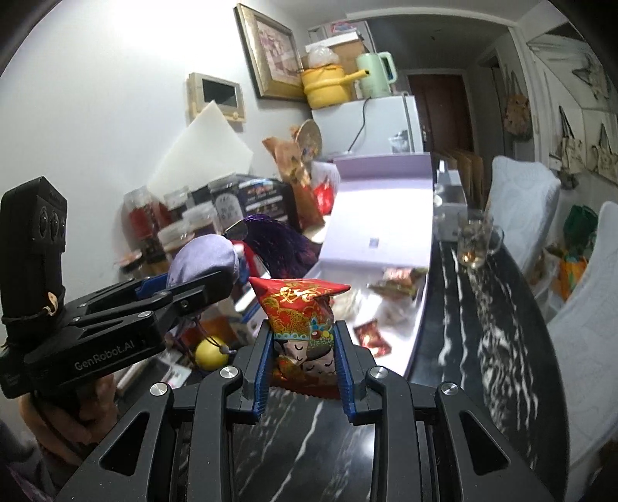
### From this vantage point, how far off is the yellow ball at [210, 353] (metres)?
approximately 0.335 m

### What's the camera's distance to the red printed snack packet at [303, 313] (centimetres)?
approximately 10.3 cm

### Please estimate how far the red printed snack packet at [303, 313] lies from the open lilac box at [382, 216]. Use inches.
approximately 15.9 in

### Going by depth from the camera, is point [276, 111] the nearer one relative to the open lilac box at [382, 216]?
nope

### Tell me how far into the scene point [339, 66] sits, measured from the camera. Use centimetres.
approximately 82.3 cm

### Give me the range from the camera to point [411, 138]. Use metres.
approximately 0.894 m

